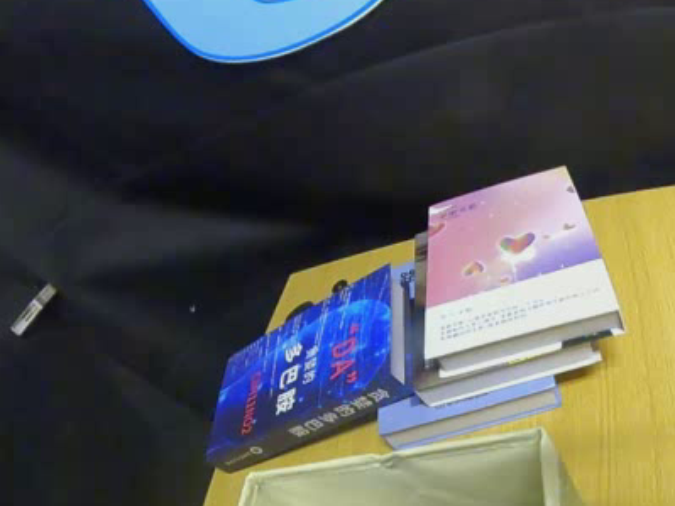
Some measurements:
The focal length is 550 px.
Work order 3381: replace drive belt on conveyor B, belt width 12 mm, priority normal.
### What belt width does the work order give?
12 mm

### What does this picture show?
It shows a group of books on a light wooden surface, with a pale open container in front and a dark background behind.

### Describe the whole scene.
Several books lie on a light wooden surface, including a dark blue one with red and white lettering and a stack topped by a pink and white book with hearts on its cover. The top of a pale, open container shows at the bottom edge. Behind the surface is dark black material, with part of a bright blue shape at the top and a small pale object at the left.

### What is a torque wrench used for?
It is used to tighten a bolt or nut to a set amount of torque.

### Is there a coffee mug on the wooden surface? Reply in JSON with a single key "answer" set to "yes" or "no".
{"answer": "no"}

### Of the blue book seen at (305, 369) and the open storage box seen at (398, 495), which sits deeper in the scene?
The blue book.

